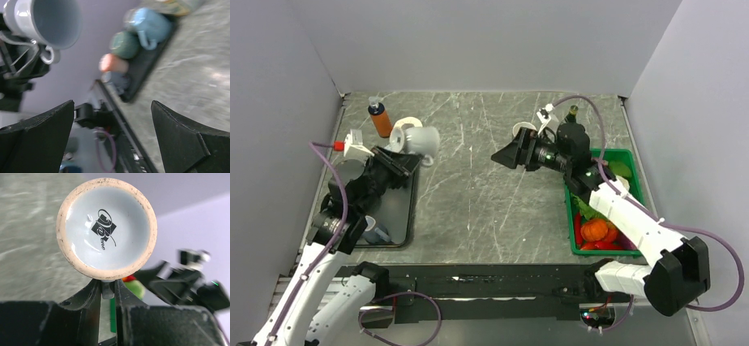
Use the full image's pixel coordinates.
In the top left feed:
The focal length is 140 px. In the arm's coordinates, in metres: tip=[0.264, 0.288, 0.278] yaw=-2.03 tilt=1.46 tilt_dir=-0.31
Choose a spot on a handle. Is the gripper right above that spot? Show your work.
Handle: pixel (48, 55)
Spot straight below the gripper: (219, 133)
Gap right in the picture ≈ -0.097 m
Gap up in the picture ≈ 0.099 m
Picture right, in the arm's axes = (cos(yaw), sin(yaw)) = (cos(-2.03), sin(-2.03)) = (-0.443, -0.896)
Picture up, in the arm's axes = (-sin(yaw), cos(yaw)) = (0.896, -0.443)
Move = gap right · picture right + gap up · picture up = -0.097 · (-0.443, -0.896) + 0.099 · (0.896, -0.443) = (0.132, 0.043) m
Target = tip + move = (0.264, 0.288) + (0.132, 0.043) = (0.396, 0.331) m
Length of the move = √(0.132² + 0.043²) = 0.139 m
Lined up (within 0.02 m)? 0.139 ≥ 0.02, so no
